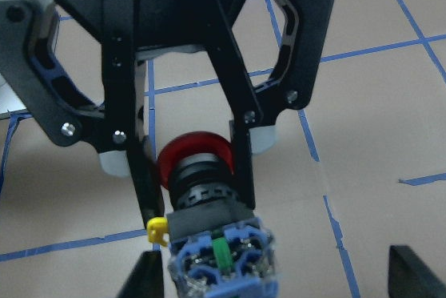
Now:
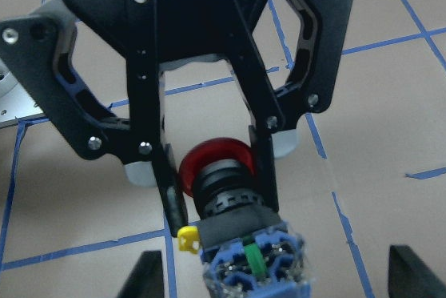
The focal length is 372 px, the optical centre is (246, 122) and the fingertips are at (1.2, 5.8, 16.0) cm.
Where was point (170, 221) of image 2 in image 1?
[143, 213]
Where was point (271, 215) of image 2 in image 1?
[243, 210]
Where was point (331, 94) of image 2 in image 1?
[311, 90]
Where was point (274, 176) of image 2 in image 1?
[251, 172]
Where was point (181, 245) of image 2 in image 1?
[150, 236]
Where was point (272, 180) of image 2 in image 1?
[249, 176]
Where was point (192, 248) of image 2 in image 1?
[162, 240]
